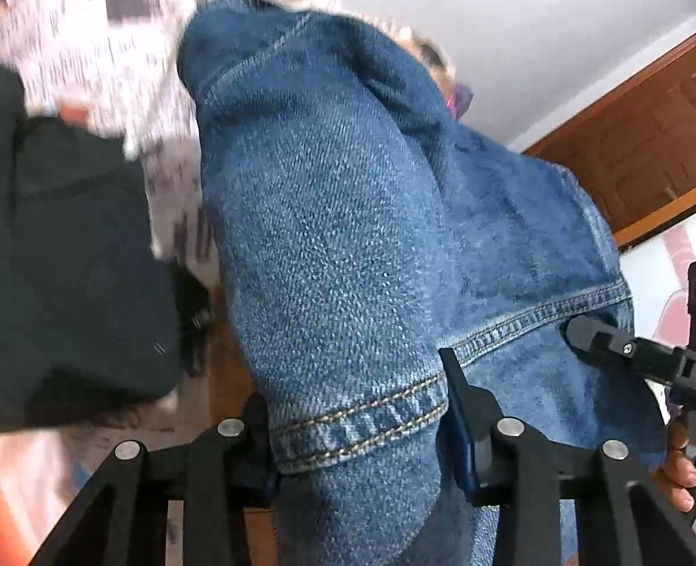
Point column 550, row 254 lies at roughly 18.4 centimeters from the camera.
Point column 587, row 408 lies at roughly 15.1 centimeters from the camera.
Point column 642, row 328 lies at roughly 95.8 centimeters from the camera.
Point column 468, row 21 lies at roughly 116.2 centimeters from the camera.
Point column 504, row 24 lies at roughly 117.4 centimeters from the camera.
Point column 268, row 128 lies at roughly 10.7 centimeters from the camera.
